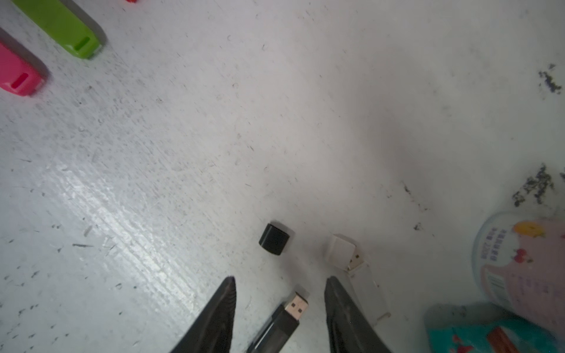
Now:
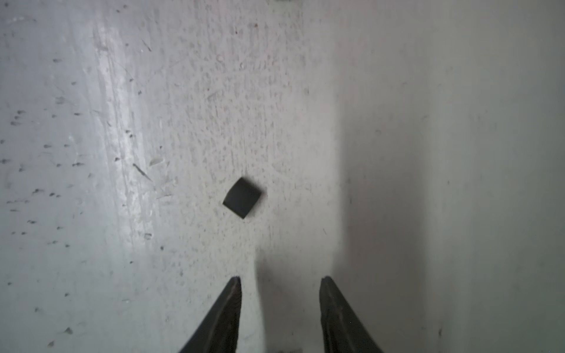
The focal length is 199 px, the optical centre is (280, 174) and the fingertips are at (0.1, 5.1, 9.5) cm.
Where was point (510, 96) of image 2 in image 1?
out of view
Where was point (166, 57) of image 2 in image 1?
[45, 156]
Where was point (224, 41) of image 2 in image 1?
[76, 115]
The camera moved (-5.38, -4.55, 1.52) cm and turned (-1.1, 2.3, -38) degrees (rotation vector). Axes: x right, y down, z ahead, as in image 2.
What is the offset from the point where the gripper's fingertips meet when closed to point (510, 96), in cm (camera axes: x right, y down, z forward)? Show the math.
In image 1: out of view, so can't triangulate
Depth ≈ 13.7 cm
Right of the camera ≈ 15.9 cm
Down from the camera ≈ -5.1 cm
From the fingertips = (right, down, depth) - fingertips = (15.9, -5.1, 13.7) - (0.1, 5.1, 9.5) = (15.8, -10.2, 4.2) cm
Between the fingers? no
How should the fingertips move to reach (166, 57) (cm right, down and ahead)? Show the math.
In image 1: (45, 156)
Lens distortion: small
Without the rotation = (45, 156) rotated by (1.1, -2.3, 38) degrees = (90, 0)
Shift in x = 90 - 166 = -76 px
Pixels from centre = 90 - 280 = -190 px
Depth = (focal length * move right - pixels from centre * move ahead) / shift = (199 * (-5.38) - (-190) * 1.52) / (-76) = (-1070.62 - (-288.8)) / (-76) = -781.82 / (-76) = 10.3 cm
Right of the camera ≈ -5.9 cm
Down from the camera ≈ -5.7 cm
From the fingertips = (right, down, depth) - fingertips = (-5.9, -5.7, 10.3) - (0.1, 5.1, 9.5) = (-6.0, -10.8, 0.8) cm
Between the fingers? no
